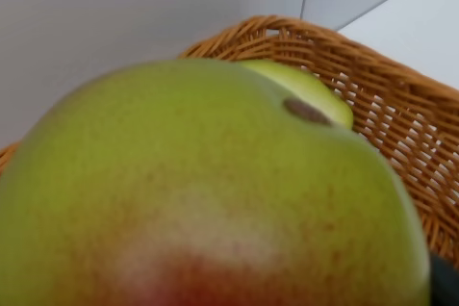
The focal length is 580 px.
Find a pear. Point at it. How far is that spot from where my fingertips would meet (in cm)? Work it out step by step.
Where the fingertips would meet: at (198, 251), depth ~ 12.4 cm
Pear: at (301, 82), depth ~ 28.6 cm
Forward = object depth - fingertip depth = 28.6 - 12.4 = 16.2 cm
Right of the fingertips ~ 5.5 cm
Down from the fingertips ~ -4.3 cm
Distance = sqrt(forward**2 + right**2 + down**2) = sqrt(16.2**2 + 5.5**2 + (-4.3)**2) = 17.6 cm
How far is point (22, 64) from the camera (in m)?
0.25
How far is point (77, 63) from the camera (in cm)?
26.8
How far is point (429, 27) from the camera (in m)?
0.40
